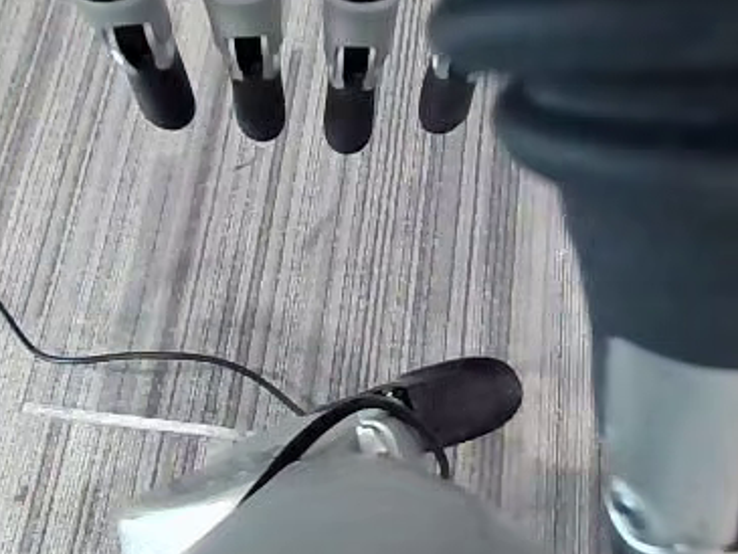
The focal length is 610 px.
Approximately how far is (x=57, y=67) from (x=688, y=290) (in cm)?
71.2

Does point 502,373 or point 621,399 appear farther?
point 502,373

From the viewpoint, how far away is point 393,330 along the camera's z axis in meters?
0.551

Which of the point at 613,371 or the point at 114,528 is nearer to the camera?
the point at 613,371

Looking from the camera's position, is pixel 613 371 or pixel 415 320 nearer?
pixel 613 371

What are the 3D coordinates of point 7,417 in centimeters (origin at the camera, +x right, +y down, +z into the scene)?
(-33.4, 12.9, 55.3)

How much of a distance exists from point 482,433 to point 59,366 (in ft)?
1.282

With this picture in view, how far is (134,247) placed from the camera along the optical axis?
1.937 feet

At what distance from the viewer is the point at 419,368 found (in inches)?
21.26

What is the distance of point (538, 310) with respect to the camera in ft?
1.807

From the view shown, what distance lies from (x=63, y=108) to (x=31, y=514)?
40.3cm

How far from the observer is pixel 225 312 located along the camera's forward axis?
22.31 inches

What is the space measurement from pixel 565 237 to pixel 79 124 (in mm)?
505

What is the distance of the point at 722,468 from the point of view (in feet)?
0.433

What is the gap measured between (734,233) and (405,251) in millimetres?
484

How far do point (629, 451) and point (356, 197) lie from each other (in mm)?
469

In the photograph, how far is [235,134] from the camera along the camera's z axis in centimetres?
61.8

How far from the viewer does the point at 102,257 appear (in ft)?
1.934

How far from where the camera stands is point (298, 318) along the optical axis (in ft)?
1.838

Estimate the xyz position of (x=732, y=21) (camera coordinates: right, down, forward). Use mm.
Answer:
(40, -28, 68)

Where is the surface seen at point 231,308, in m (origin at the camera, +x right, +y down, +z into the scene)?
(-0.130, 0.029, 0.567)
